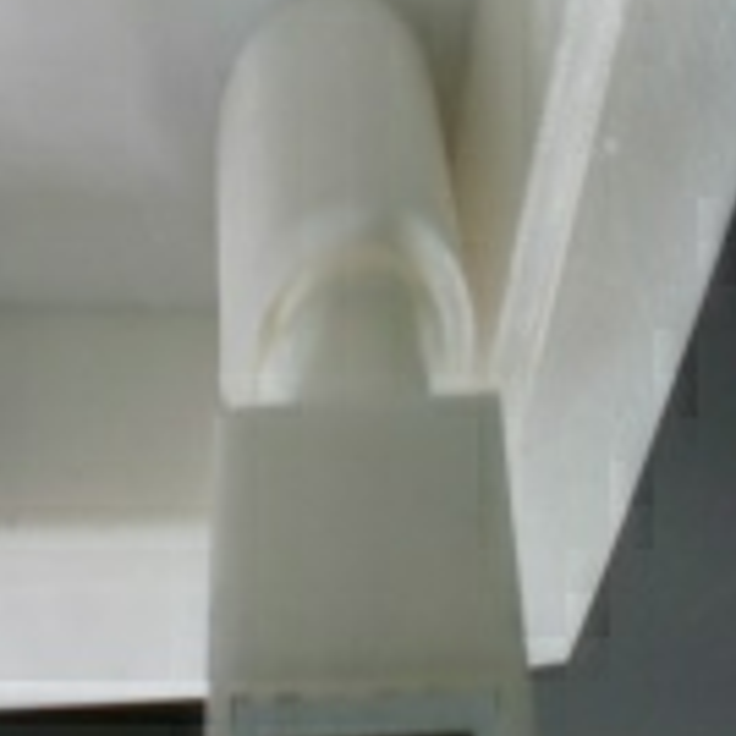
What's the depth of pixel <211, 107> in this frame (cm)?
12.3
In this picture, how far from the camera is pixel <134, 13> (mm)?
116
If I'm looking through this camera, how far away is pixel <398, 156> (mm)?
108
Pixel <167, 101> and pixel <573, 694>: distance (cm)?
13.8
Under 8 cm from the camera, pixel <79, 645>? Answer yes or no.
No
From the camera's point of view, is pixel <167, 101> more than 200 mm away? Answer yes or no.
No
